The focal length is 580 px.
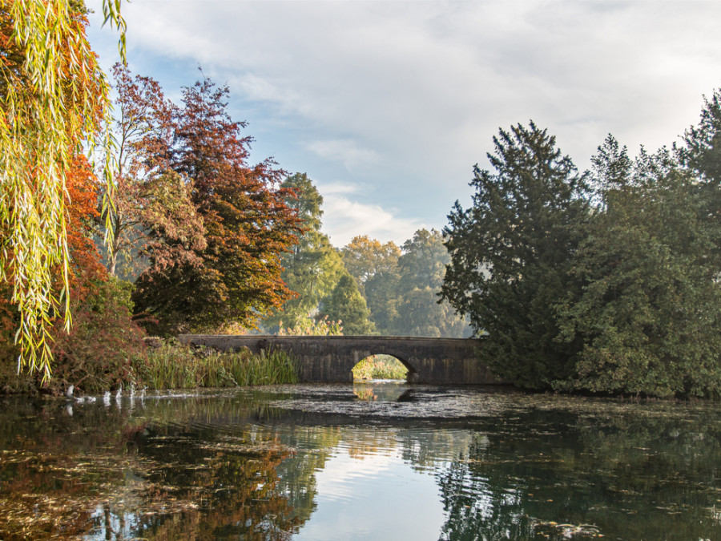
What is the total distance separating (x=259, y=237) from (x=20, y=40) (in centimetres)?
1664

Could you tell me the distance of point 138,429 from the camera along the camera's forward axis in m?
8.60

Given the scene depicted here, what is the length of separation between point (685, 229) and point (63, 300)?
16.6m

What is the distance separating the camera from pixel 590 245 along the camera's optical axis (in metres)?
18.6

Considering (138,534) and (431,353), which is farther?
(431,353)

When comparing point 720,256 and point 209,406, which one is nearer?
point 209,406

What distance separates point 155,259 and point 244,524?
567 inches

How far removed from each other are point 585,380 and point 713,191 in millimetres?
6961

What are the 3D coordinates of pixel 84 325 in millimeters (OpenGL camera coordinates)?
(-6489, -1300, -13656)

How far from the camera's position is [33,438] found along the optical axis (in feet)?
25.1

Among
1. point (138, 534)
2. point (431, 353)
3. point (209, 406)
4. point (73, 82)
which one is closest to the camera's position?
point (138, 534)

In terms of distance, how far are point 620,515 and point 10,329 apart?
1209cm

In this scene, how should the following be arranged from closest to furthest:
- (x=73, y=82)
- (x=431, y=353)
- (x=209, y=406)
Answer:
1. (x=73, y=82)
2. (x=209, y=406)
3. (x=431, y=353)

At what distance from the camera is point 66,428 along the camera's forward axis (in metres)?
8.70

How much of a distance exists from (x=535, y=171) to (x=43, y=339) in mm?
19237

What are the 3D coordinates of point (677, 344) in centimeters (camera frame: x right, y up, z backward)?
(914, -213, -1675)

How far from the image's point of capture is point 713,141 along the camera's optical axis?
18.1m

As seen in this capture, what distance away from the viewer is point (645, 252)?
16688mm

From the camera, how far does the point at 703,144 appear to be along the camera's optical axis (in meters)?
18.6

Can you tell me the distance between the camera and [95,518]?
429 cm

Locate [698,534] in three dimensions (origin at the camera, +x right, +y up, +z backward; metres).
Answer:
(2.52, -1.97, -4.32)

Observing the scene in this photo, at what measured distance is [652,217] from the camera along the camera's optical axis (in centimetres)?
1773
